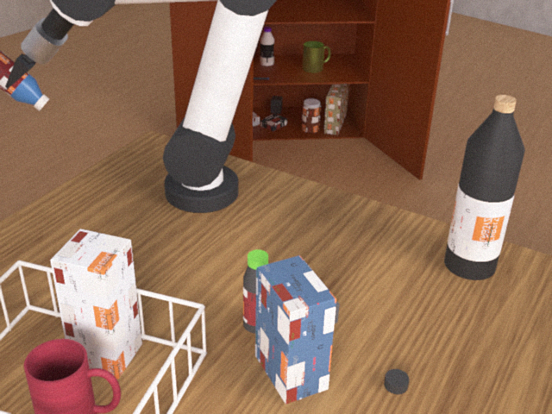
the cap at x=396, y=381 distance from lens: 0.98 m
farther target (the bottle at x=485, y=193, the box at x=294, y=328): The bottle
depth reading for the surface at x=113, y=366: 0.98 m
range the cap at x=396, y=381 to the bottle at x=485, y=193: 0.33 m
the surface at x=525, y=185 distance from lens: 2.68 m
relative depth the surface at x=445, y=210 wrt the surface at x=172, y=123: -0.52 m
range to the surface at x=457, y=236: 1.17 m
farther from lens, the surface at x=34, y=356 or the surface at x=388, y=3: The surface at x=388, y=3
